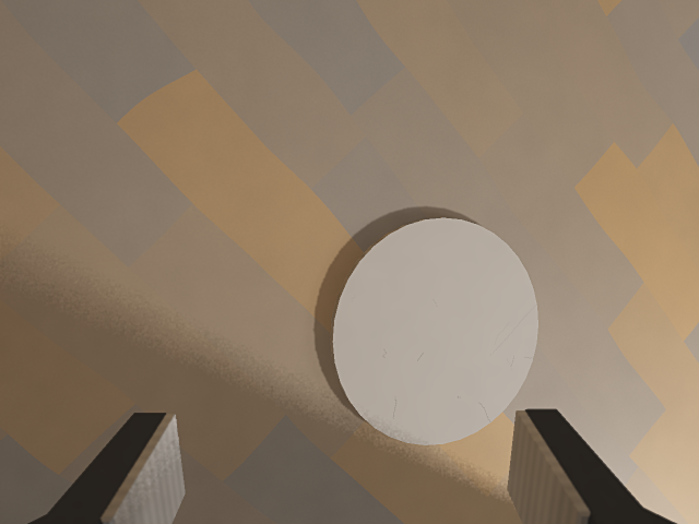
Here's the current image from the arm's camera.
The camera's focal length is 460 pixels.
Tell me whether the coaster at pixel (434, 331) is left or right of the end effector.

right

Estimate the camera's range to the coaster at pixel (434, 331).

18.5 cm

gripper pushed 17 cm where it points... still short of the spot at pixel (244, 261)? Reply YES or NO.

NO

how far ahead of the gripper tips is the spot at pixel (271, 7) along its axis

9.4 cm

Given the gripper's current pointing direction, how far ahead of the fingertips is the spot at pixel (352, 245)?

8.4 cm

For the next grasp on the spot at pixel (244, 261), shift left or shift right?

left

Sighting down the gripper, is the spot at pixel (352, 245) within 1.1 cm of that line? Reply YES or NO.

NO

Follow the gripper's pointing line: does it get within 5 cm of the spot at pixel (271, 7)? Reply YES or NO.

NO

